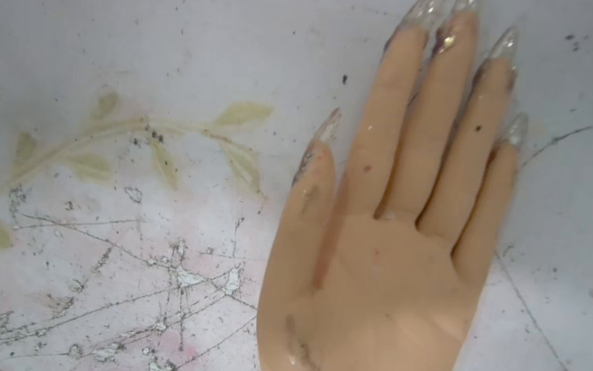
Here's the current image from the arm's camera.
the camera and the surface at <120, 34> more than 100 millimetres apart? yep
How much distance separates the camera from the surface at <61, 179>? 183 millimetres
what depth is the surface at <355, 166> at 132 millimetres
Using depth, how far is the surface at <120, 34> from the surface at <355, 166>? 136 millimetres
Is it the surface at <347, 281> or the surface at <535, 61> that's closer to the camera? the surface at <347, 281>
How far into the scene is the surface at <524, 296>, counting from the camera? 150 millimetres
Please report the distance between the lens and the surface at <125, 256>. 179 millimetres
